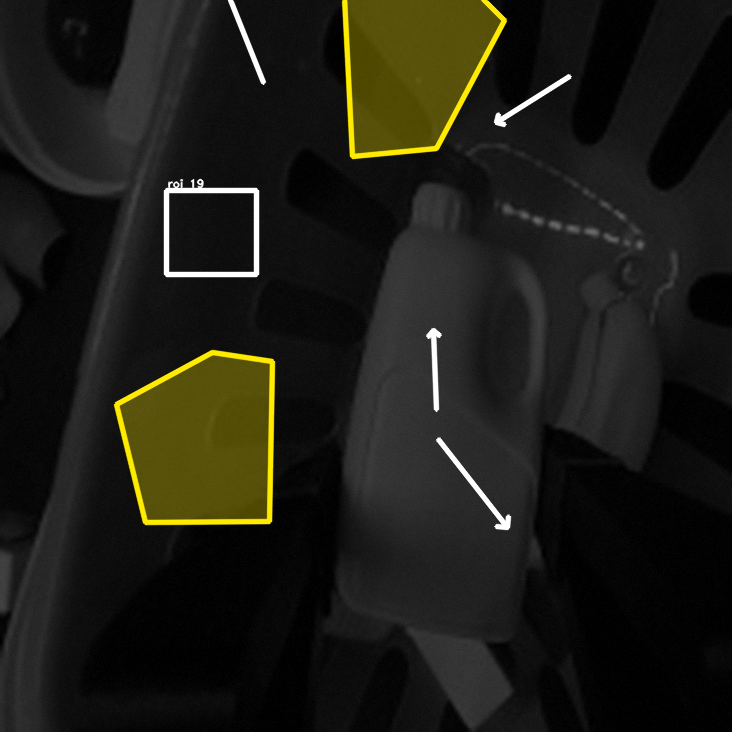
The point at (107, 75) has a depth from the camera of 29.0 cm.
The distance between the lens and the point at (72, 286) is 30.9 cm.
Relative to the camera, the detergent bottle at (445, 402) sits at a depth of 12.2 cm.
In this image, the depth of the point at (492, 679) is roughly 23.4 cm.
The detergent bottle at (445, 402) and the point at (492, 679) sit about 14.6 cm from each other.
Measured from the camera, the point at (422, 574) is 11.9 cm away.
